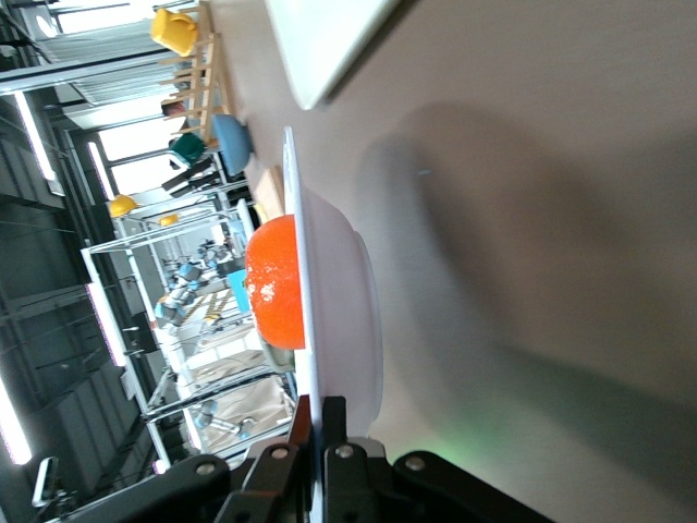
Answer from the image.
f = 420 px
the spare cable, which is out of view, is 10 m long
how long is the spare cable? 10 m
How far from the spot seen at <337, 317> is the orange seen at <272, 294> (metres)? Approx. 0.047 m
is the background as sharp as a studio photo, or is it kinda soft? kinda soft and a bit blurry
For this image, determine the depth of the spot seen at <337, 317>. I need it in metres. Approx. 0.165 m
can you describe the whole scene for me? the view is turned sideways, with a black gripper at the rim of a white bowl that has something round and orange in it. the bowl sits on a plain light brownish surface with shadows across it. behind it is a big indoor space with metal framing, bright strip lights, a wooden rack and some yellow and blue items.
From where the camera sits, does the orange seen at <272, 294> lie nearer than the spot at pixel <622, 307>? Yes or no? No
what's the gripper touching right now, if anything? the rim of a white bowl
